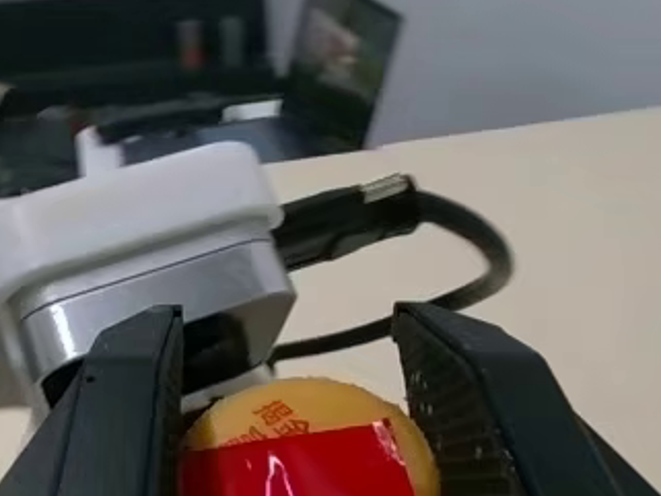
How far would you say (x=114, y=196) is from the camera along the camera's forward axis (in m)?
0.134

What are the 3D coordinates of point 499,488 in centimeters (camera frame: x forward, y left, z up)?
(7.1, -1.4, -2.0)

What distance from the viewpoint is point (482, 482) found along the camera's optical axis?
74 mm

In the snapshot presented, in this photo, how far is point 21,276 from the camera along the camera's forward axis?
12.4 centimetres

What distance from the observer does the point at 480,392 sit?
7.8 centimetres

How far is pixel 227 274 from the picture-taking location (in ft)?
0.429

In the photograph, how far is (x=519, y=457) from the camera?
0.230 feet

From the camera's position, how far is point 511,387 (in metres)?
0.078

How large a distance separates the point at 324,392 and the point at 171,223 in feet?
0.176

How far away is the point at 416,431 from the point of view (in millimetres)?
86

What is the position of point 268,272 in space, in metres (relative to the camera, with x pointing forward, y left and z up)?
(0.133, 0.010, -0.004)

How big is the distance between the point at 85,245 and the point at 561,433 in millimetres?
81

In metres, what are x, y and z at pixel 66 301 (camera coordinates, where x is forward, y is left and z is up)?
(0.124, 0.042, -0.008)

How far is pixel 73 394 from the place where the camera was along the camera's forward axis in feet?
0.236
